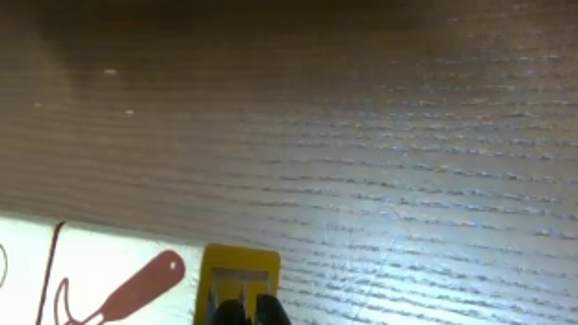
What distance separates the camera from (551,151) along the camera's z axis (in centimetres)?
17.0

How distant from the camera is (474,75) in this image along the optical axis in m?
0.174

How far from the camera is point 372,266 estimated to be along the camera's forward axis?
0.198 m

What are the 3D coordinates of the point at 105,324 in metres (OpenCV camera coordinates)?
(-0.033, 0.029, 0.108)

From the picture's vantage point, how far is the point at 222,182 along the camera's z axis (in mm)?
214

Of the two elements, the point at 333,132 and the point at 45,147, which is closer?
the point at 333,132

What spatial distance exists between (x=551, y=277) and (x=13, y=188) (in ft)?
0.700

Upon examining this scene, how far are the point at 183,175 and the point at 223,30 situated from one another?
0.182 feet

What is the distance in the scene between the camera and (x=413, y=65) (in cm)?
18.1

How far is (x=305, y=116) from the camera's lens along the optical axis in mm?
197

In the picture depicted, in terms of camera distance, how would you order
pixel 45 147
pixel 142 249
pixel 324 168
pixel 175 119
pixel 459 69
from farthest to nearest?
pixel 45 147 > pixel 175 119 > pixel 324 168 > pixel 459 69 > pixel 142 249

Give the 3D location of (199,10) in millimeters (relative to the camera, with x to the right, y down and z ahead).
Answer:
(-31, -53, 206)

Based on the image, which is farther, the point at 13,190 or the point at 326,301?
the point at 13,190

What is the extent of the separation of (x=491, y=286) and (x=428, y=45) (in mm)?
73

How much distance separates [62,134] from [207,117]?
72mm

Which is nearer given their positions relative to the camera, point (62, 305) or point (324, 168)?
point (62, 305)

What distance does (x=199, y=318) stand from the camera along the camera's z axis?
0.103 metres

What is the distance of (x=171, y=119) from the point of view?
0.219 m

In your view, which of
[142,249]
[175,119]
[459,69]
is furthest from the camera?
[175,119]

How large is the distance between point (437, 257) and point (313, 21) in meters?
0.082

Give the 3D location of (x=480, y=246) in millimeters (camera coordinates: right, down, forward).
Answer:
(55, 24, 183)

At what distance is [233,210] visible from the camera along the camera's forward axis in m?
0.215

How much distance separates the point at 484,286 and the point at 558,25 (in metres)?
0.077
